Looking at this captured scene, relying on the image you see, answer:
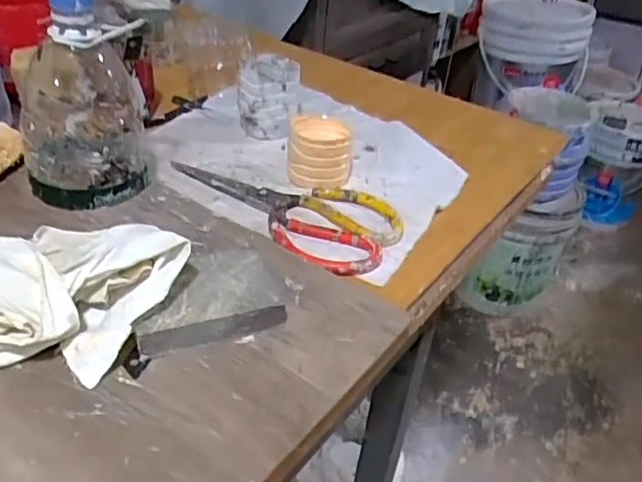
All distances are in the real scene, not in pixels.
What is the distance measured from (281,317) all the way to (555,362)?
4.329ft

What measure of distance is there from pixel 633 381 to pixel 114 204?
1.49 m

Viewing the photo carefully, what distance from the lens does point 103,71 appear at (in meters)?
0.49

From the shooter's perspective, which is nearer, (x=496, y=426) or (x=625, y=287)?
(x=496, y=426)

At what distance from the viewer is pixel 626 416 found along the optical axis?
146.8 cm

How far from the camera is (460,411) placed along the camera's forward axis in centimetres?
144.4

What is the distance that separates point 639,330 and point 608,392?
12.69 inches

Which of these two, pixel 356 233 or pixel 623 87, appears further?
pixel 623 87

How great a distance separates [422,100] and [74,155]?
44.0 centimetres

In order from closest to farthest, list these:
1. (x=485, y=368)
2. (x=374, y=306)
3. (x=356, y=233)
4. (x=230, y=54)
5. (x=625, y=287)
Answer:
(x=374, y=306)
(x=356, y=233)
(x=230, y=54)
(x=485, y=368)
(x=625, y=287)

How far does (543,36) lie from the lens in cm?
149.9

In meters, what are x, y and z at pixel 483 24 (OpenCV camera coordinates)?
(0.419, -0.558, 1.538)

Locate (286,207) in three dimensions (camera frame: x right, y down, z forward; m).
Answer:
(-0.032, -0.031, 0.553)

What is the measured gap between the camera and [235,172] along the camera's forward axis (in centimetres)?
60.1

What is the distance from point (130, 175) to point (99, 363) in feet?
0.66

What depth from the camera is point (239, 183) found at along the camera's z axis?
0.57 m

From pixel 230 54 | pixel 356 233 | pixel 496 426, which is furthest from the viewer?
pixel 496 426

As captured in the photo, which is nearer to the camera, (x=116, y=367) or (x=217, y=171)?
(x=116, y=367)

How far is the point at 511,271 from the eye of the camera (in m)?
1.57

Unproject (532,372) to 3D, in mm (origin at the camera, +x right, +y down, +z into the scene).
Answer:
(546, 341, 1543)

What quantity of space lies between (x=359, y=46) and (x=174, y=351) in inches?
52.54

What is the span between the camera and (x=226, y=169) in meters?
0.61

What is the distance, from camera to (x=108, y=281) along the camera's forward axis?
386mm
